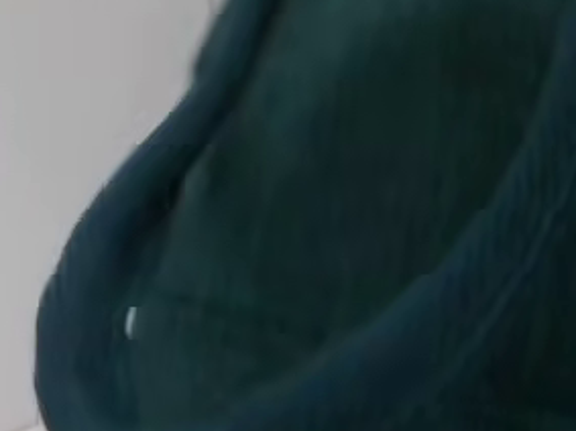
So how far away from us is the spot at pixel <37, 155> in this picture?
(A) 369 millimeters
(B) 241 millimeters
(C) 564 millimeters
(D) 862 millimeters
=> C
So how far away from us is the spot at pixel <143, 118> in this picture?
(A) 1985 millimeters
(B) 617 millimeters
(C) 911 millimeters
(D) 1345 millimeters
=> B
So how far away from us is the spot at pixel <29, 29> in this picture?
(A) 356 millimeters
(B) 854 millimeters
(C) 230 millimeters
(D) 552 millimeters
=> D
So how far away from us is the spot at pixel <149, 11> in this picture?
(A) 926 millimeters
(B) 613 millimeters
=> B
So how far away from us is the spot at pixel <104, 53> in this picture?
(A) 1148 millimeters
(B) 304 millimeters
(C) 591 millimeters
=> C
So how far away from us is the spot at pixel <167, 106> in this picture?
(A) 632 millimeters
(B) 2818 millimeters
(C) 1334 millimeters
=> A
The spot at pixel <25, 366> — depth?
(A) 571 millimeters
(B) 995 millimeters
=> A
